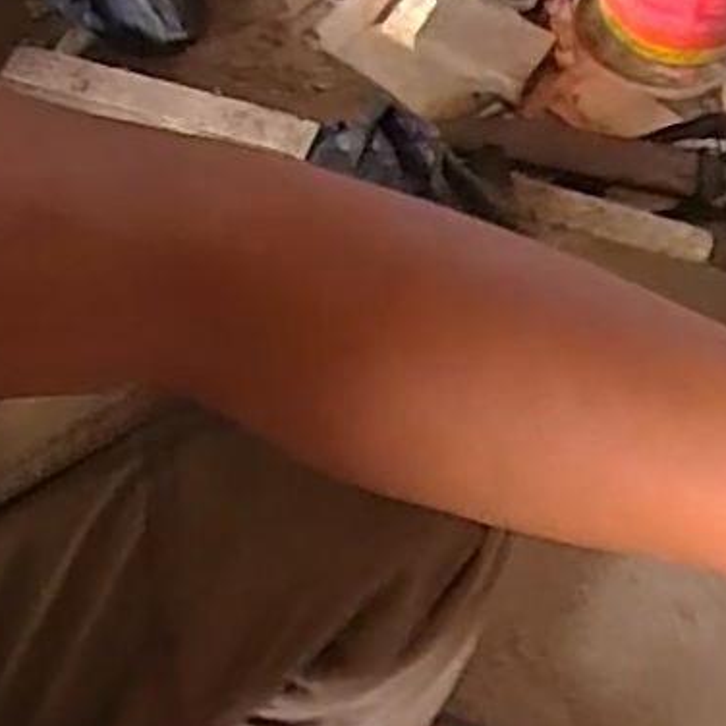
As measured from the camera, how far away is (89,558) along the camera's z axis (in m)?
0.369

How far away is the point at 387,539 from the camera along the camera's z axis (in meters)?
0.347

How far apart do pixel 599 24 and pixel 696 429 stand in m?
0.777

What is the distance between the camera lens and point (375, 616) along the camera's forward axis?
365 millimetres

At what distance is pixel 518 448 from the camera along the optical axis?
0.292m

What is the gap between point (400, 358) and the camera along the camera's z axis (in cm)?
28.7

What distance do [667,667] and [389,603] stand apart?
1.671ft

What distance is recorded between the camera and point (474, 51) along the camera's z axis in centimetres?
96.7

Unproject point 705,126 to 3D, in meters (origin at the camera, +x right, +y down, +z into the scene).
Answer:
(0.283, -0.195, 0.945)

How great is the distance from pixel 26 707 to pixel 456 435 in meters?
0.176

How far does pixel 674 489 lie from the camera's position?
0.289 meters

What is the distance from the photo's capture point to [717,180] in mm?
916

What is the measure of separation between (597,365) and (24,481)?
0.185 meters

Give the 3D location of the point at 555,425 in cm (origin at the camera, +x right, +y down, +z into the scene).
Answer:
(4.8, 1.5, 28.9)

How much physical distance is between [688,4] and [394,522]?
0.701 meters

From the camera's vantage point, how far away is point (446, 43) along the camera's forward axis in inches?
38.44

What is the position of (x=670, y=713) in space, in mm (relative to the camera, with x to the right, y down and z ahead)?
(210, 237, 796)

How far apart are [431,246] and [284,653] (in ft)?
0.472
